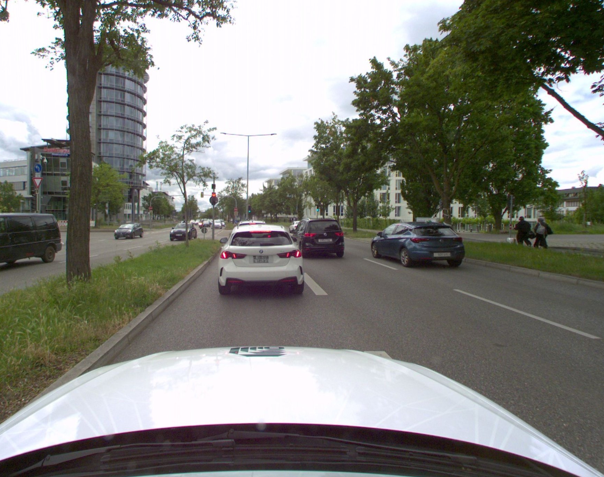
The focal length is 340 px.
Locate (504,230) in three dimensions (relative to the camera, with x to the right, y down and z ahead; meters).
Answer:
(17.14, -0.77, 32.33)

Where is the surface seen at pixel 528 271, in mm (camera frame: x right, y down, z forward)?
(5987, 831, 10221)

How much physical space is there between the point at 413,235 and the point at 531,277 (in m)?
3.06

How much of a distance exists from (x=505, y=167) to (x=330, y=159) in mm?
14647

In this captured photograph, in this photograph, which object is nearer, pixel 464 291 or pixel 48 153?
pixel 464 291

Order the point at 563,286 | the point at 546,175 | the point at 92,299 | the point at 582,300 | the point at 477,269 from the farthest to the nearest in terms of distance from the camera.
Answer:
the point at 546,175, the point at 477,269, the point at 563,286, the point at 582,300, the point at 92,299

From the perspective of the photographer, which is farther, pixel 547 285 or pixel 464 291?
pixel 547 285

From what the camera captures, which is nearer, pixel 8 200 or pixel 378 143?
pixel 378 143

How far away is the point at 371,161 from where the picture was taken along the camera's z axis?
2015 centimetres

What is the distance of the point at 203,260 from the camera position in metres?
11.4

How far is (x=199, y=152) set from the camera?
15.9 metres

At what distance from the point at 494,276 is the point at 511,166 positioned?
29.4m

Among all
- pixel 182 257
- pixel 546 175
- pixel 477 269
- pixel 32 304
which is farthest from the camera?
pixel 546 175

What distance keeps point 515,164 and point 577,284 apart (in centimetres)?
2700

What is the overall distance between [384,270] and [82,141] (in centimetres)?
871

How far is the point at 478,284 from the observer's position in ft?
27.8

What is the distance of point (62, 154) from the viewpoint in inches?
2236

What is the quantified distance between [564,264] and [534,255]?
2461mm

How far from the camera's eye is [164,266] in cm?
914

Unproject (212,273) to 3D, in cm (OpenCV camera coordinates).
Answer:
(-274, 103, 980)

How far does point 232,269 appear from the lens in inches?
256

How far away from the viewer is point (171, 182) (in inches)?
650

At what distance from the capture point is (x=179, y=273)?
839 centimetres
